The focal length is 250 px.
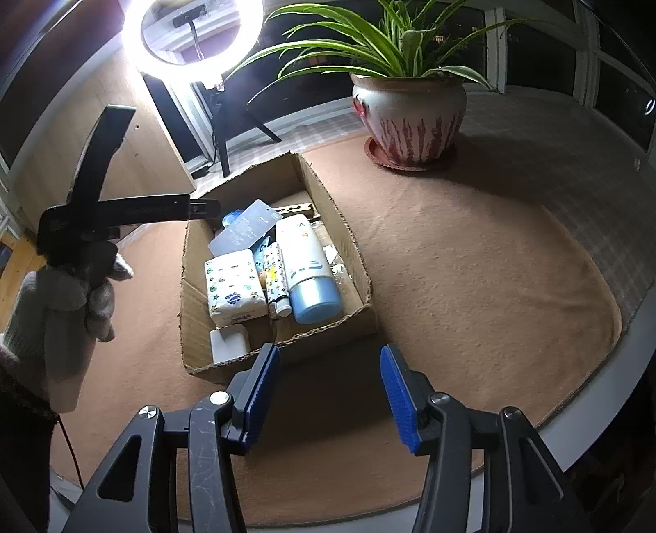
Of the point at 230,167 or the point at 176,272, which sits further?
the point at 230,167

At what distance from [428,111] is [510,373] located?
29.6 centimetres

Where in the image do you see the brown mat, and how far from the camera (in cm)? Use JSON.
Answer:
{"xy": [472, 287], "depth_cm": 22.7}

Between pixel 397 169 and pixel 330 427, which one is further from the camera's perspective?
pixel 397 169

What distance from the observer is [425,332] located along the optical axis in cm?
21.7

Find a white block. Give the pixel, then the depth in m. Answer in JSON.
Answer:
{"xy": [228, 343], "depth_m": 0.219}

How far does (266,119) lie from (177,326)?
0.545 metres

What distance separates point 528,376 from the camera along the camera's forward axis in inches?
6.52

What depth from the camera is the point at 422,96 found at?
220 millimetres

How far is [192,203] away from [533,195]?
0.433 metres

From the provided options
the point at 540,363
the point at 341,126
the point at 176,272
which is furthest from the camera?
the point at 341,126

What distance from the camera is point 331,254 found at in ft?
0.924

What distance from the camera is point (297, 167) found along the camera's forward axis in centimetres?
33.5

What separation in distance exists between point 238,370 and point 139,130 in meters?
0.534

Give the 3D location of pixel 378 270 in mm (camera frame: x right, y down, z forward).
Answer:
(51, -14, 263)

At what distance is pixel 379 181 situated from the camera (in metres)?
0.340

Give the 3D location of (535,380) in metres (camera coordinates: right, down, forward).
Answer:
(0.189, 0.088, 0.162)

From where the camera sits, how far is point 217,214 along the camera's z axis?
0.730 ft

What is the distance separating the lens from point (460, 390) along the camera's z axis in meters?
0.181
